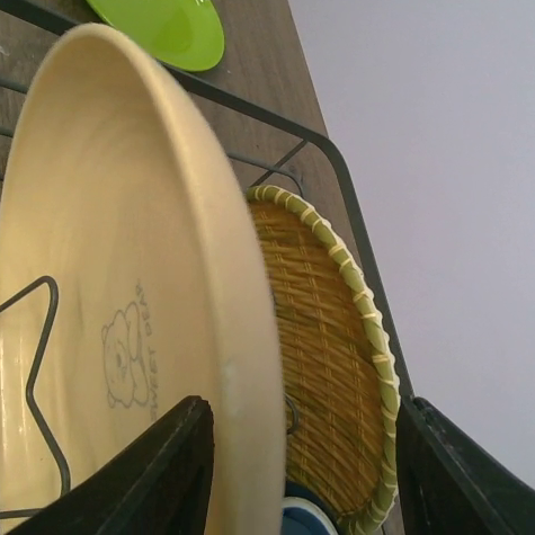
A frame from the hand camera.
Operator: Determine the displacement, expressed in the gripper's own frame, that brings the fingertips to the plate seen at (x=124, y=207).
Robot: Left by 6.3 centimetres, up by 2.5 centimetres, forward by 7.4 centimetres.
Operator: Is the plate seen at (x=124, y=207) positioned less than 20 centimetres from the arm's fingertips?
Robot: Yes.
